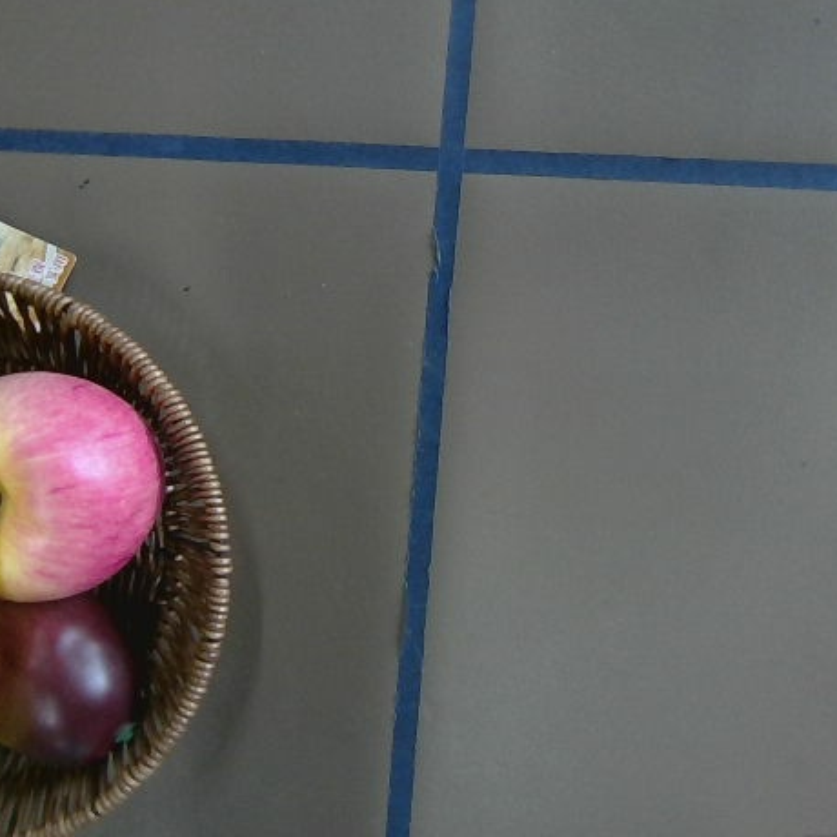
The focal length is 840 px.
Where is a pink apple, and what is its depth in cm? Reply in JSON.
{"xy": [66, 481], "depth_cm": 28.2}
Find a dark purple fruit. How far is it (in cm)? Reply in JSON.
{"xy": [55, 665], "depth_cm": 30.7}
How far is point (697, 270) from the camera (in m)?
0.336
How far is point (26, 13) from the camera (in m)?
0.366
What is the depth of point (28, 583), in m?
0.289
